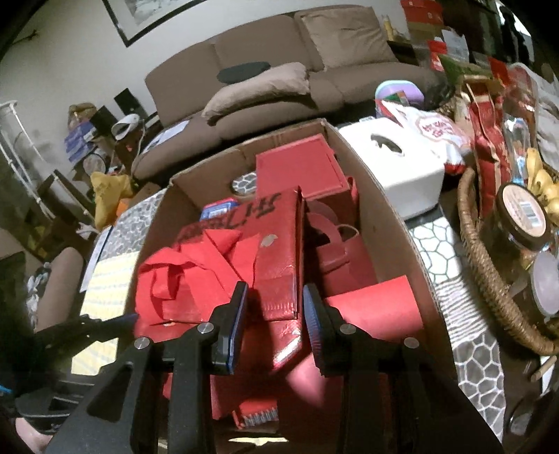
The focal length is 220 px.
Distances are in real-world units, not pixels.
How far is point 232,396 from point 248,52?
5.289 feet

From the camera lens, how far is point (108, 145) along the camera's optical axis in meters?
1.310

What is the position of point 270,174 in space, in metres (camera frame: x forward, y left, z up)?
(0.248, 0.004, 0.068)

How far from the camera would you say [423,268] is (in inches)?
4.13

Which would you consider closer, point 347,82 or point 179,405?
point 179,405

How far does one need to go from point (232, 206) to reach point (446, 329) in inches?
11.84

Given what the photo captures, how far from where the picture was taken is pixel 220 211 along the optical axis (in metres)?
0.315

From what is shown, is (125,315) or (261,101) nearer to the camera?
(125,315)

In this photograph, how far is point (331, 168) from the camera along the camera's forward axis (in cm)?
21.5

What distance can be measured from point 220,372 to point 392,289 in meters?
0.115

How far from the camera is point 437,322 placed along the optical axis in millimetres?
87

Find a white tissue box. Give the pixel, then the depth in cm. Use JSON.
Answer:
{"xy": [395, 164], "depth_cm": 24.1}

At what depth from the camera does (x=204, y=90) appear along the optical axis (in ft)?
3.980

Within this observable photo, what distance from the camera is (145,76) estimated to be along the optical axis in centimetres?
111.3

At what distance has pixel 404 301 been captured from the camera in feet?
0.380

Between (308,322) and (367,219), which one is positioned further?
(367,219)

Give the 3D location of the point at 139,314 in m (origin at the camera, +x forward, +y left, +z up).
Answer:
(0.150, 0.117, -0.072)

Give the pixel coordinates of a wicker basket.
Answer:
[489,279]

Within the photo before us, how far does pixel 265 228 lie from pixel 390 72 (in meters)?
1.212
